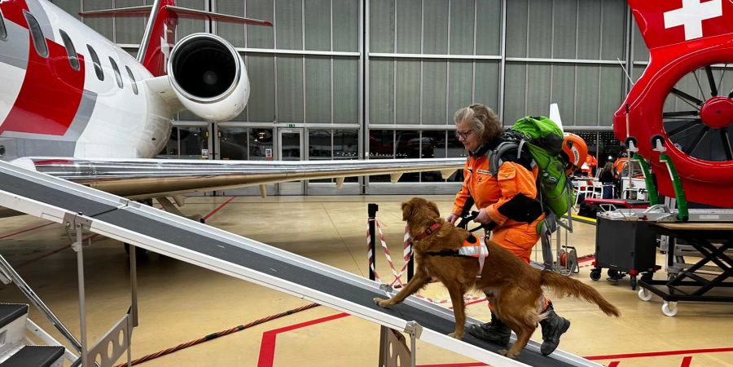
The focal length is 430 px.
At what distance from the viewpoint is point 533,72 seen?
62.7ft

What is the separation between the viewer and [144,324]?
175 inches

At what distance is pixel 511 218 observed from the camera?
2805 millimetres

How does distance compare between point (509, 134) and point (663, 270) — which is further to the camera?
point (663, 270)

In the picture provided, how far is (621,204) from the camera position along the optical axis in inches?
329

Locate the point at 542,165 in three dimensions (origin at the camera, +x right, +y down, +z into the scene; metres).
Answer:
(1.39, -0.14, 3.40)

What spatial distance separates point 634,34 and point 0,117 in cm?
2265

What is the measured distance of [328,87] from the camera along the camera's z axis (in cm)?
1827

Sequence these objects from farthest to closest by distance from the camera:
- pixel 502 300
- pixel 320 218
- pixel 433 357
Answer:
1. pixel 320 218
2. pixel 433 357
3. pixel 502 300

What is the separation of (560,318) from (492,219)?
776mm

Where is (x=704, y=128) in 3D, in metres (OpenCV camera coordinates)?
(4.03, -0.65, 5.15)

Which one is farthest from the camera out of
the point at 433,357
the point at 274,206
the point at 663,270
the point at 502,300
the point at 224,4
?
the point at 224,4

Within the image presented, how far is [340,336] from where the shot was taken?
419cm

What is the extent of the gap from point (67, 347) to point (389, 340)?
120 inches

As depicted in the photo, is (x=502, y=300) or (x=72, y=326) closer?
(x=502, y=300)

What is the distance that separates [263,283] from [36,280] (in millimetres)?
5566

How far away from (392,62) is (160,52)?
9.96m

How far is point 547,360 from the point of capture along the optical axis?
267cm

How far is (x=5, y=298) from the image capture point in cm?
510

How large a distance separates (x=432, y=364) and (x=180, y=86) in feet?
22.3

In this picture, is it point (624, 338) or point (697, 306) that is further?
point (697, 306)

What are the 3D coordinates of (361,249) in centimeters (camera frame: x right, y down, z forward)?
(-10, 123, 814)

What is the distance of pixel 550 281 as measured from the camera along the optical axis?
2557 mm
